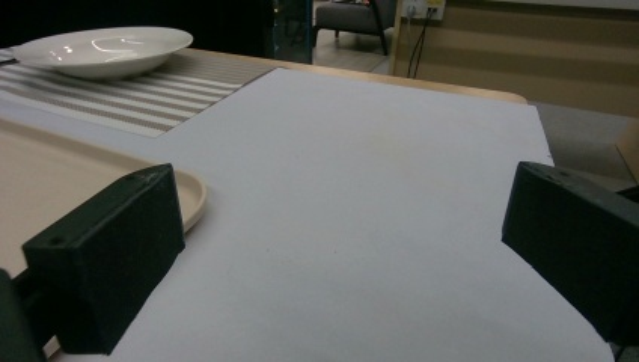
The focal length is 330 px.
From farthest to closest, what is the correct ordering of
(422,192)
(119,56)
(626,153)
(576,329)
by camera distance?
(626,153) → (119,56) → (422,192) → (576,329)

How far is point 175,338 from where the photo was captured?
0.146m

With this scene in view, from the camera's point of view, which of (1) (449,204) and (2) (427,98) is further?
(2) (427,98)

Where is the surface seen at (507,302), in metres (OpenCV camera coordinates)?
(0.092, 0.060, 0.160)

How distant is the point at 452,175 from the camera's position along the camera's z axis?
0.251 meters

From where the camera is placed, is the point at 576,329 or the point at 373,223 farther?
the point at 373,223

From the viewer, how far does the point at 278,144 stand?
29.2 centimetres

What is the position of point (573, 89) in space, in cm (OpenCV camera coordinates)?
(102.3, -36.5, 130.7)

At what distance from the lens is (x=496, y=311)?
15.6cm

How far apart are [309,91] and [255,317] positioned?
301mm

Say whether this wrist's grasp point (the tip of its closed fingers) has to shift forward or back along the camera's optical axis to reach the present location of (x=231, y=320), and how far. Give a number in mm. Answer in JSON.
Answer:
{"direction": "forward", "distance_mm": 41}

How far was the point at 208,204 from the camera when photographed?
224 mm

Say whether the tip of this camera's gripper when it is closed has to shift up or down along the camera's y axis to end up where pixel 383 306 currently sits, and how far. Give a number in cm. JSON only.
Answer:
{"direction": "down", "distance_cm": 5.5}

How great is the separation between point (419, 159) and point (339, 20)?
277.4 centimetres

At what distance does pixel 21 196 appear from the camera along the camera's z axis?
0.221 meters

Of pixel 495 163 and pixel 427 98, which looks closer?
pixel 495 163

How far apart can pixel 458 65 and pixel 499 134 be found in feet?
4.261

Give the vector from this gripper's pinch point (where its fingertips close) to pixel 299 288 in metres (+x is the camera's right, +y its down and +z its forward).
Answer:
(-0.019, 0.049, 0.055)

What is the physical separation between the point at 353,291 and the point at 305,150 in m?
0.147

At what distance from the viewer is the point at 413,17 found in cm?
142.2

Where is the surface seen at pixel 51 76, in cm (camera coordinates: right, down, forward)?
(-35.4, -13.8, 43.1)

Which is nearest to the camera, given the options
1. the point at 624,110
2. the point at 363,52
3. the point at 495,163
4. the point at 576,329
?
the point at 576,329

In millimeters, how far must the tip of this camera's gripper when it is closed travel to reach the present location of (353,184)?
131

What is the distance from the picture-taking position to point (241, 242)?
195 millimetres

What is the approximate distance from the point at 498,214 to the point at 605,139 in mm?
2161

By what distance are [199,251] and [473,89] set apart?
43.6cm

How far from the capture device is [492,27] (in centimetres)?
132.2
